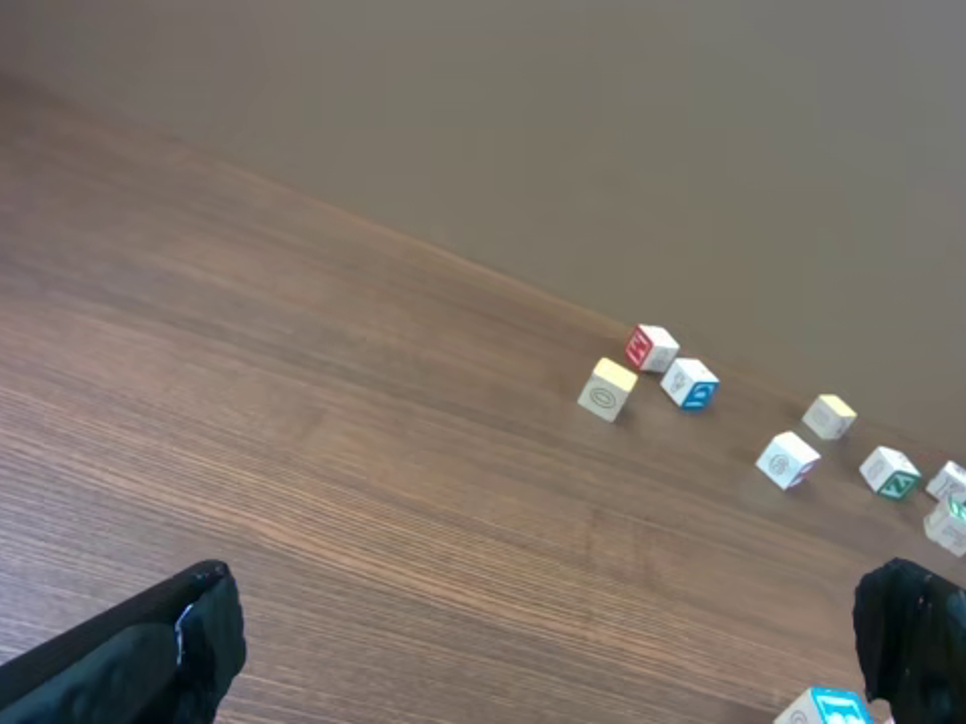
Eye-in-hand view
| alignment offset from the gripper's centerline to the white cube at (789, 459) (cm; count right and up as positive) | (17.3, -21.2) |
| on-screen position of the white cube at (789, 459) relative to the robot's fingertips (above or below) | above |
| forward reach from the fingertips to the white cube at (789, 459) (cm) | 34.5 |
